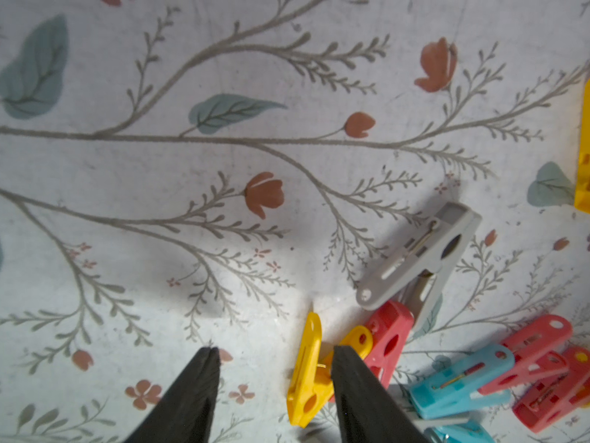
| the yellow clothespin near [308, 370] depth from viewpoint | 10.7 cm. |
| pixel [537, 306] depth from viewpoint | 14.5 cm. |
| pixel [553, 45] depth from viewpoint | 9.8 cm. |
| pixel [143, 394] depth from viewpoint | 11.5 cm. |
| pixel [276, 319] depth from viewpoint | 11.5 cm. |
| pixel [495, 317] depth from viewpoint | 14.2 cm. |
